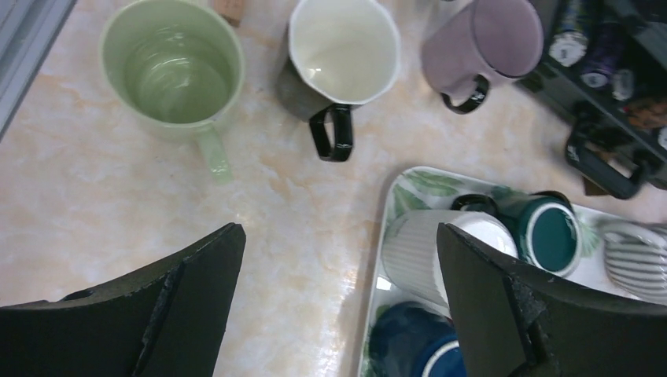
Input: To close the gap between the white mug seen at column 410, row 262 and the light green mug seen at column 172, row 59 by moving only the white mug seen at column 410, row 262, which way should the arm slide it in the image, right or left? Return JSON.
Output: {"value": "left"}
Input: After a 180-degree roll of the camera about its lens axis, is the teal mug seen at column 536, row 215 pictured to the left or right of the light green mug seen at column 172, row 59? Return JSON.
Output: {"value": "left"}
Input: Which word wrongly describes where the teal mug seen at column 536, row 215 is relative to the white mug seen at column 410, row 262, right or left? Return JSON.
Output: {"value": "left"}
